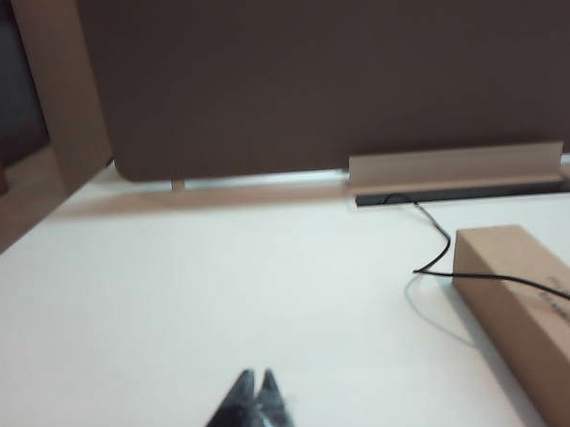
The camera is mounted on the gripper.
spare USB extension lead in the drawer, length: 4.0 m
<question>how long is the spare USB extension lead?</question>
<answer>The spare USB extension lead is 4.0 m long.</answer>
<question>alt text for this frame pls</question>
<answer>A mostly empty white desk with a dark panel along the back, a thin black cable and a brown box at the right.</answer>
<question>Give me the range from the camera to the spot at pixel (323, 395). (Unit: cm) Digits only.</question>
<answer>35</answer>
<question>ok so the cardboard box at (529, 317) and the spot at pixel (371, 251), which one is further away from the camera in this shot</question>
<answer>spot at pixel (371, 251)</answer>
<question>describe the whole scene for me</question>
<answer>The camera looks across a white tabletop with a dark panel standing along its back edge. A brown box sits on the right with a thin black cable running over it, and most of the rest of the surface is clear. The dark tips of what looks like the gripper show at the bottom of the frame.</answer>
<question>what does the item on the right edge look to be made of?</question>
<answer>Brown cardboard</answer>
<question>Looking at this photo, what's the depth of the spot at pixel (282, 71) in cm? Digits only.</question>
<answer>74</answer>
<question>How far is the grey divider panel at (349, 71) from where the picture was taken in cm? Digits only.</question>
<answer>73</answer>
